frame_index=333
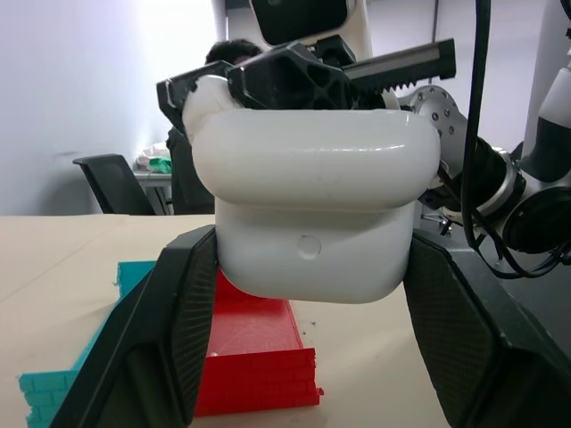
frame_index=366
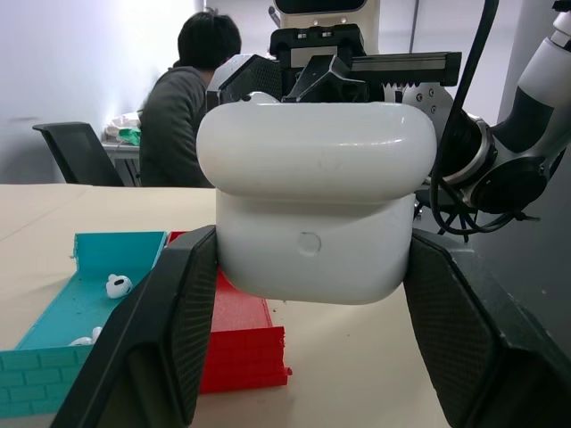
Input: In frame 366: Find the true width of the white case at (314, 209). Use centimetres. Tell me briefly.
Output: The physical width of the white case at (314, 209) comes out to 5.0 cm.
